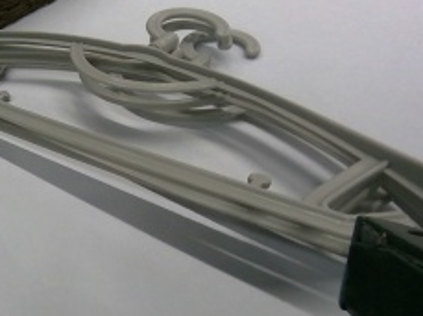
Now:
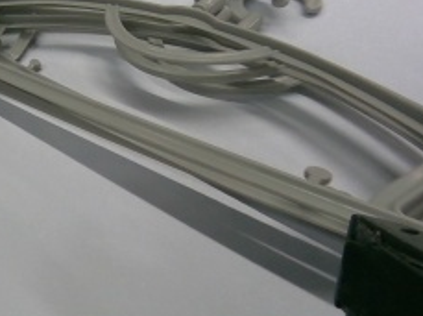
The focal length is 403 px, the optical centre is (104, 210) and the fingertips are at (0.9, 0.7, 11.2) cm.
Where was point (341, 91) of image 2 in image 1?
[277, 115]
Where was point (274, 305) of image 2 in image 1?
[229, 302]
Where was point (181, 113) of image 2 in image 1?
[141, 137]
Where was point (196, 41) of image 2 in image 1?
[153, 75]
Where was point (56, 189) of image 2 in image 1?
[25, 206]
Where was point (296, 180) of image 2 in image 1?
[242, 184]
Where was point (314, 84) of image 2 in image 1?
[255, 110]
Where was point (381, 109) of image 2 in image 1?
[308, 128]
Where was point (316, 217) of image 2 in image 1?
[259, 219]
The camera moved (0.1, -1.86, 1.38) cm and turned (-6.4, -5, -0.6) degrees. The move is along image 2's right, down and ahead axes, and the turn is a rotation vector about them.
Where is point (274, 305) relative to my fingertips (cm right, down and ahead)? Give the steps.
Match in image 1: (229, 302)
Lens distortion: small
With the camera's turn undone = (229, 302) rotated by (6.4, 5, 0.6) degrees = (265, 259)
Parallax in y = 259 - 305 = -46 px
Pixels from centre = 259 - 210 = 49 px
Depth = (focal length · move down - pixels from centre · move ahead) / parallax = (403 · (-1.86) - 49 · 1.38) / (-46) = (-749.58 - 67.62) / (-46) = -817.2 / (-46) = 17.8 cm
Right of the camera = (x - centre x) · depth / focal length = (274 - 104) · 17.8 / 403 = 7.5 cm
Down from the camera = (y - centre y) · depth / focal length = (305 - 210) · 17.8 / 403 = 4.2 cm
From the fingertips = (right, down, depth) - fingertips = (7.5, 4.2, 17.8) - (0.9, 0.7, 11.2) = (6.6, 3.5, 6.6) cm
Between the fingers? no
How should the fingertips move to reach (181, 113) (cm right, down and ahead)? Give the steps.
Match in image 1: (141, 137)
Lens distortion: small
With the camera's turn undone = (141, 137) rotated by (6.4, 5, 0.6) degrees = (179, 89)
Parallax in y = 89 - 113 = -24 px
Pixels from centre = 89 - 210 = -121 px
Depth = (focal length · move down - pixels from centre · move ahead) / parallax = (403 · (-1.86) - (-121) · 1.38) / (-24) = (-749.58 - (-166.98)) / (-24) = -582.6 / (-24) = 24.3 cm
Right of the camera = (x - centre x) · depth / focal length = (181 - 104) · 24.3 / 403 = 4.6 cm
Down from the camera = (y - centre y) · depth / focal length = (113 - 210) · 24.3 / 403 = -5.8 cm
From the fingertips = (right, down, depth) - fingertips = (4.6, -5.8, 24.3) - (0.9, 0.7, 11.2) = (3.7, -6.5, 13.1) cm
Between the fingers? no
